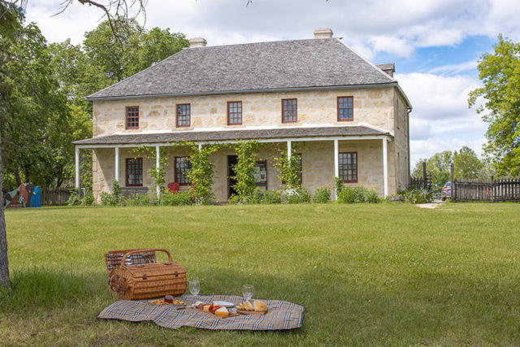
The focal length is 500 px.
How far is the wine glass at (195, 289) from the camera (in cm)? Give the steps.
Edge pixels: (194, 279), (194, 297)
Actual size: about 19.0 cm
Size in the image = 297 - 279 = 18 px
Depth = focal length * actual size / size in the image = 500 * 19.0 / 18 = 527.8 cm
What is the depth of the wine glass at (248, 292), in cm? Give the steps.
Edge pixels: (247, 284), (247, 300)
Actual size: about 17.3 cm
Size in the image = 300 - 284 = 16 px
Depth = focal length * actual size / size in the image = 500 * 17.3 / 16 = 540.6 cm
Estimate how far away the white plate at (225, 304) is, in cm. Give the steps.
Edge pixels: (212, 301), (234, 305)
Actual size: about 22.8 cm
Size in the image = sqrt((234 - 212)^2 + (305 - 301)^2) = 22 px
Depth = focal length * actual size / size in the image = 500 * 22.8 / 22 = 518.2 cm
